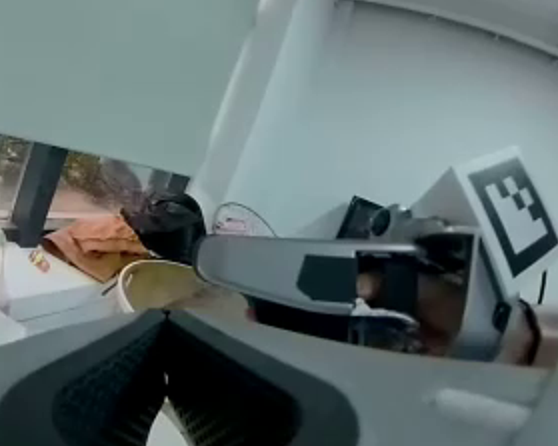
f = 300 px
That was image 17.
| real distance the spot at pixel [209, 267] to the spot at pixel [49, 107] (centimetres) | 84.5 |
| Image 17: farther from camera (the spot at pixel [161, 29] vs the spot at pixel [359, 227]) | spot at pixel [359, 227] |
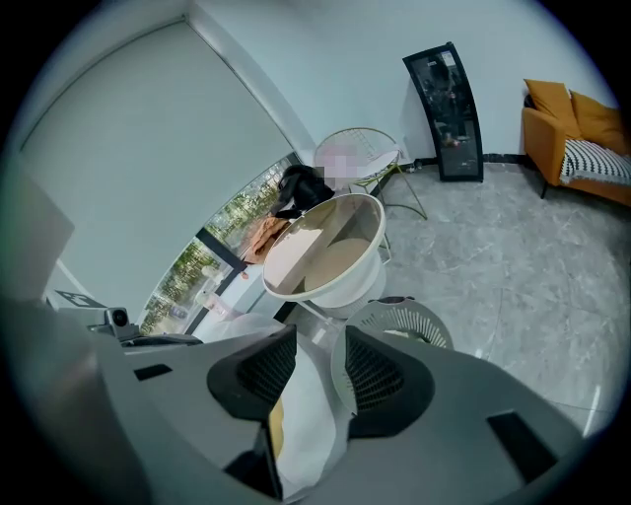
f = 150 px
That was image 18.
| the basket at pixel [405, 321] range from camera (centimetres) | 46.5 |
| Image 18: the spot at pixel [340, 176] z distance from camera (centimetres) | 84.7 |
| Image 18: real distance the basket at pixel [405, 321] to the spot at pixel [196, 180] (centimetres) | 125.2 |
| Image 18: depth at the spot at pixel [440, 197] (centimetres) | 94.3 |
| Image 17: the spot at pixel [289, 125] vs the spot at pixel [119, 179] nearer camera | spot at pixel [119, 179] |
